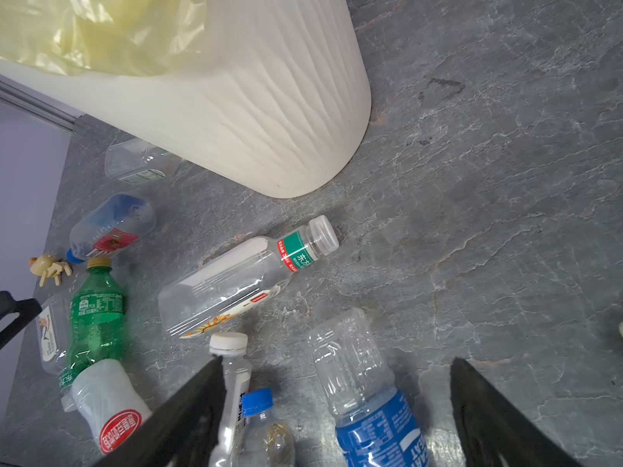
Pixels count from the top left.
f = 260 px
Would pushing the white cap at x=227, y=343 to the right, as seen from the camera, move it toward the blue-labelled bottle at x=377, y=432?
Yes.
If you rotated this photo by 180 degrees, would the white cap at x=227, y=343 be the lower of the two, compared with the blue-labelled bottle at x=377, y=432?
Yes.
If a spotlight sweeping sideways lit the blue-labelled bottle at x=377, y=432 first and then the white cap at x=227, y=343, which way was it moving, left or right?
Left.
